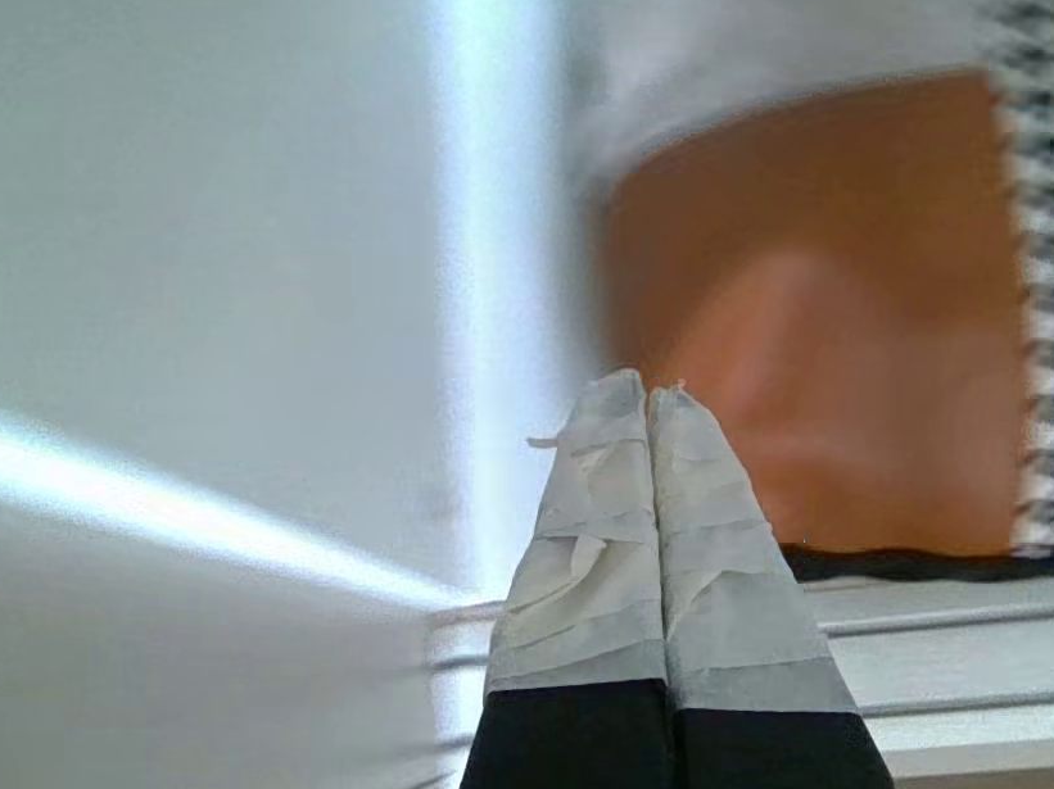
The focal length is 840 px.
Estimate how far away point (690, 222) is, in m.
0.380
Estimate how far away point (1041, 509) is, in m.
0.342
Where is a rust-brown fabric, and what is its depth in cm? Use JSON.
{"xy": [810, 248], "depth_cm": 34.1}
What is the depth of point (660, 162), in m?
0.403
